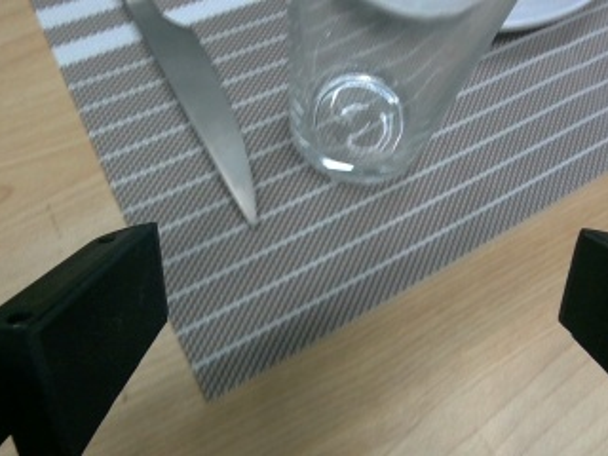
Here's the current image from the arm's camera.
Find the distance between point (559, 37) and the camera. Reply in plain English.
The z-distance from the camera to point (559, 37) is 19.7 centimetres.

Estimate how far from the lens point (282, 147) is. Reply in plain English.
The camera sees point (282, 147) at a depth of 17.1 centimetres.

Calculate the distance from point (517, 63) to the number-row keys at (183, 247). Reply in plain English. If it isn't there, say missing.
missing

